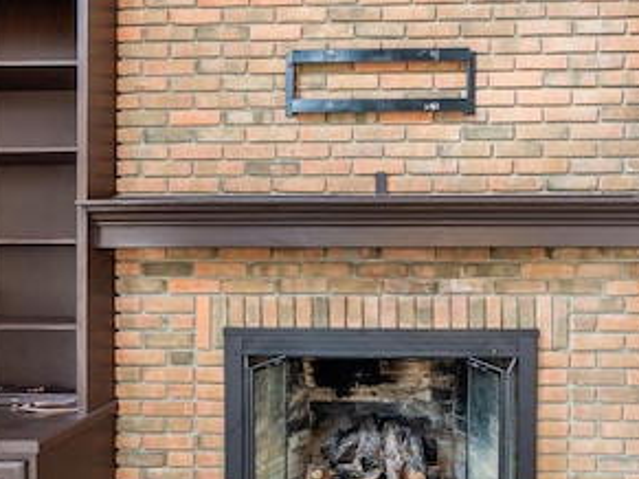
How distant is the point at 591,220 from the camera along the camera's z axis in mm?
2135

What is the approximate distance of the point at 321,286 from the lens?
2.49 metres

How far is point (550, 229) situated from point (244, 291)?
1.15 meters

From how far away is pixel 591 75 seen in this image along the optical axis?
2405mm

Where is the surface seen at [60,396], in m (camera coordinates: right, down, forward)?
(-0.96, 0.59, 2.50)

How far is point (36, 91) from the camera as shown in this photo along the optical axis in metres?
2.75

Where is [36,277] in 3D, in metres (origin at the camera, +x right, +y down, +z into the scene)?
(-1.13, 0.16, 2.73)

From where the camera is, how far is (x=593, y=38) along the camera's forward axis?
2.41 meters

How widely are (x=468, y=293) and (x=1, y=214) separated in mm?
1883

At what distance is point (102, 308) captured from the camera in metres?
2.48

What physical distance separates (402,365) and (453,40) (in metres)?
1.27

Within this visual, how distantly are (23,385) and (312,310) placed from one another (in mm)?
1213

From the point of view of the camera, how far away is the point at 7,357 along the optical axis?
8.87ft

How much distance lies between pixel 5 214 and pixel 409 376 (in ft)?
5.72

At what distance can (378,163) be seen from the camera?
2481 mm

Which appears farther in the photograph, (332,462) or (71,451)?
(332,462)

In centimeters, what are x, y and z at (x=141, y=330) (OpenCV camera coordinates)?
(-68, 36, 257)

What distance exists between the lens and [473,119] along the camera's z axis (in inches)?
96.5

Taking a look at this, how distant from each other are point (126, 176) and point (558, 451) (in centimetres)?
195
